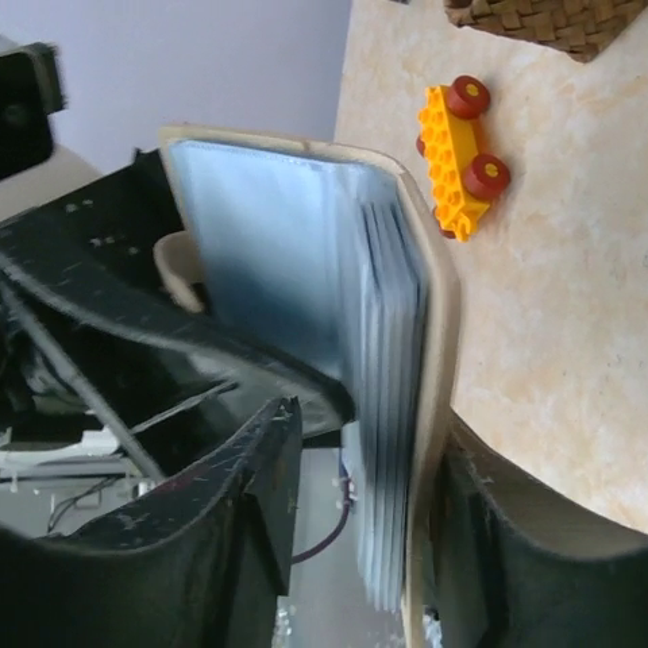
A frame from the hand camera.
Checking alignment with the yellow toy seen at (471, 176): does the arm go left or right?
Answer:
That's right.
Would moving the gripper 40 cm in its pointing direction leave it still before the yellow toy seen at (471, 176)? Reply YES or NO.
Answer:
NO
